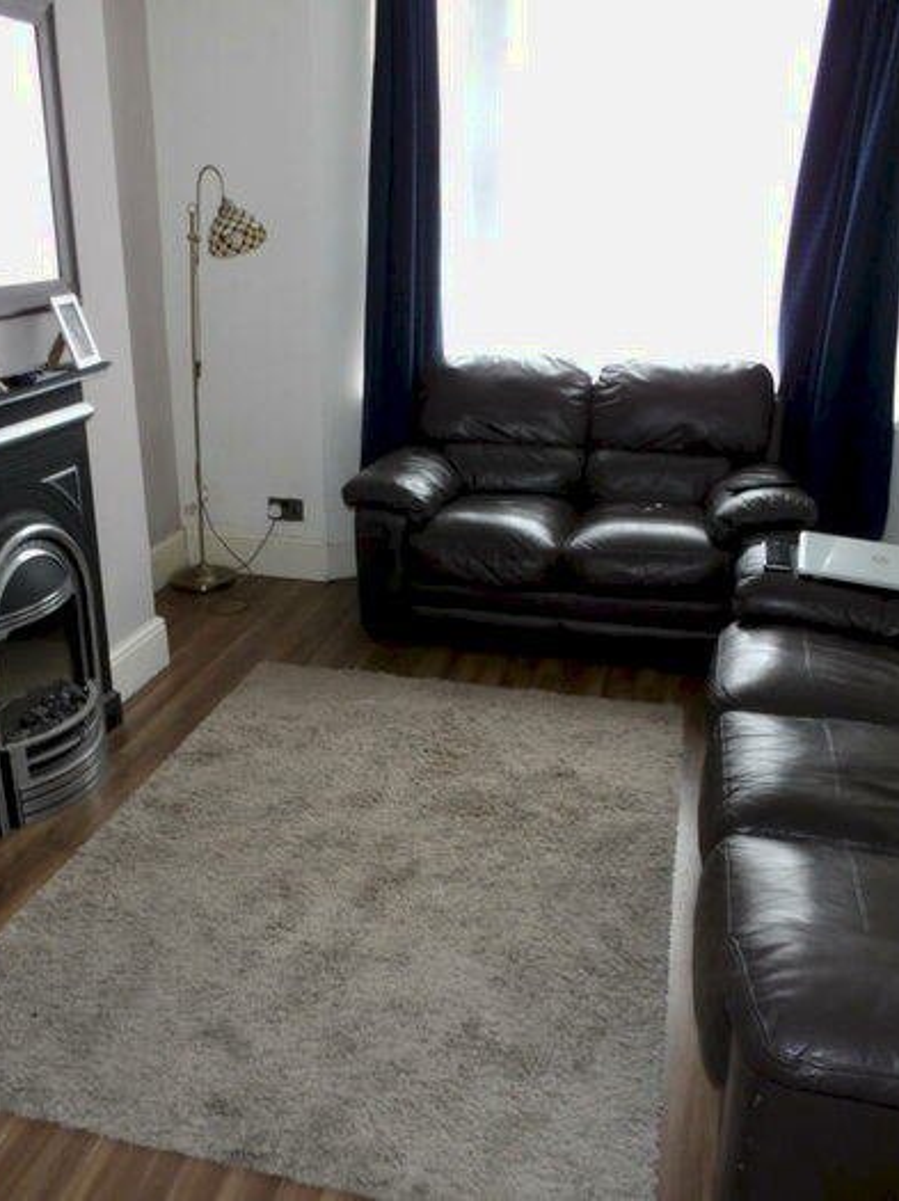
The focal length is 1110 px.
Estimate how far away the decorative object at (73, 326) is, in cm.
295.0
